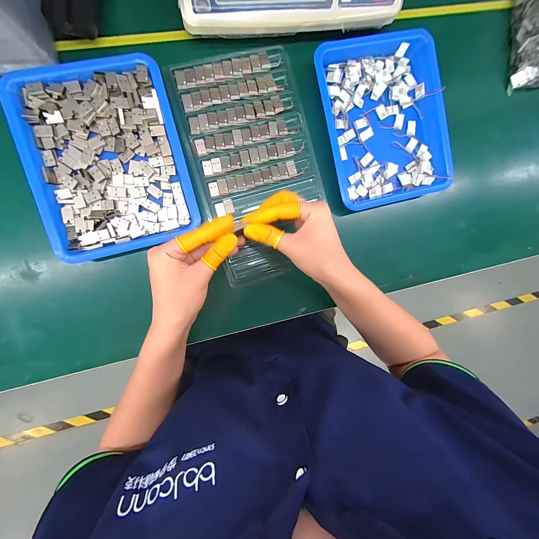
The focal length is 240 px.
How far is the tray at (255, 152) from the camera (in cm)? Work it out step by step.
Edge pixels: (219, 55), (280, 275)
Real size ≈ 31.6 cm
Apparent size = √((280 − 219)² + (275 − 55)²) = 228 px
Depth = focal length × real size ÷ apparent size = 240 × 31.6 ÷ 228 = 33.3 cm
